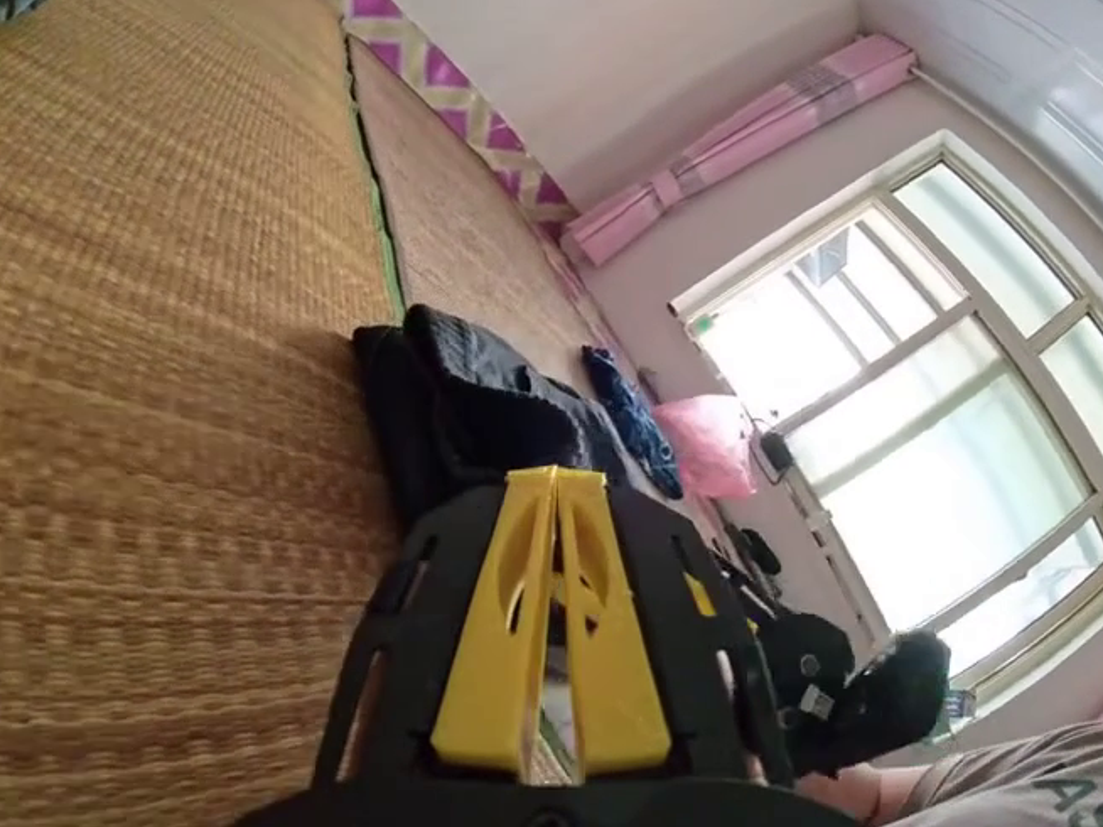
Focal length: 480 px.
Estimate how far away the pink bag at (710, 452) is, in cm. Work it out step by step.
Physical span ≈ 33.0 cm
Edges: (699, 397), (719, 498)
Span in pixels = √((719 - 699)² + (498 - 397)²) = 103 px
Depth = focal length × physical span / span in pixels = 480 × 33.0 / 103 = 153.8 cm
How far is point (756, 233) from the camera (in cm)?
204.5
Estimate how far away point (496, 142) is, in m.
1.879
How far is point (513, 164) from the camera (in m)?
2.015
